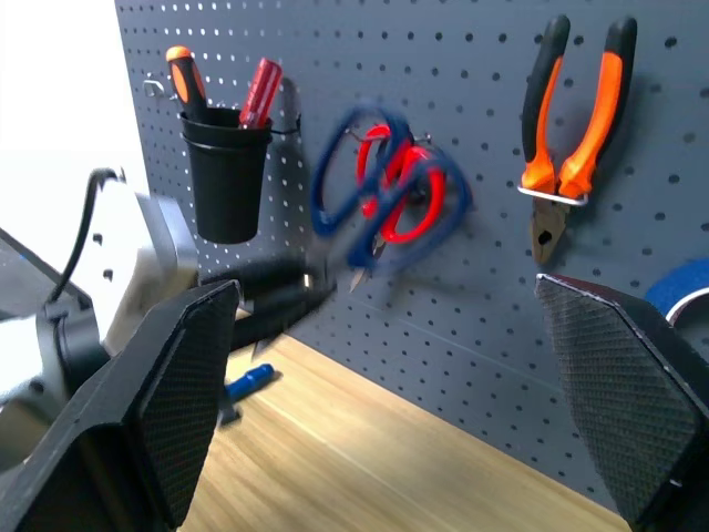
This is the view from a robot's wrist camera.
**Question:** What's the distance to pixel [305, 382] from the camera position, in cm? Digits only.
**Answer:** 48.8

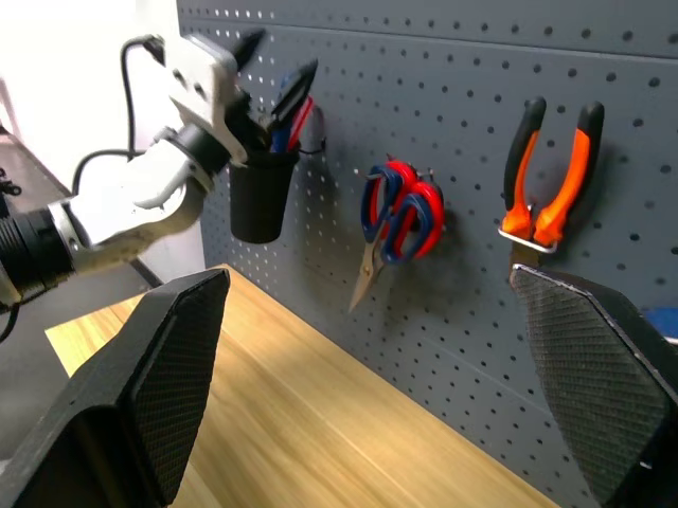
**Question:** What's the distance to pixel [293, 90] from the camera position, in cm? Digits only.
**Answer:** 39.6

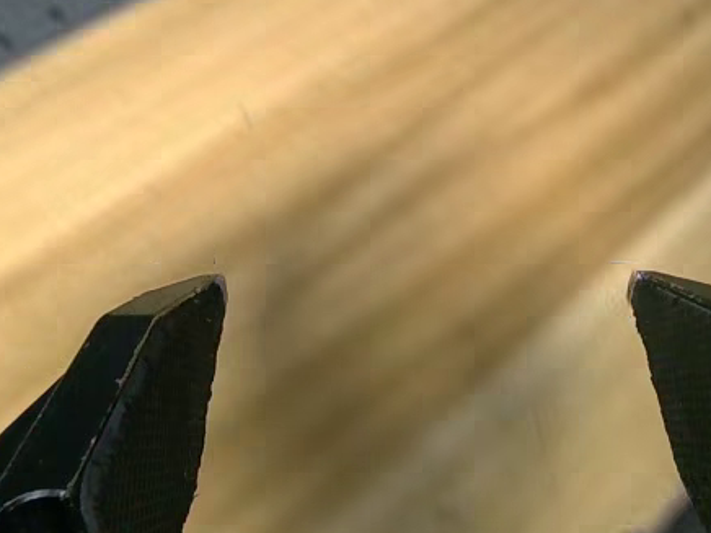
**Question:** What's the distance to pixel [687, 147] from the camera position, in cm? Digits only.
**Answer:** 21.8

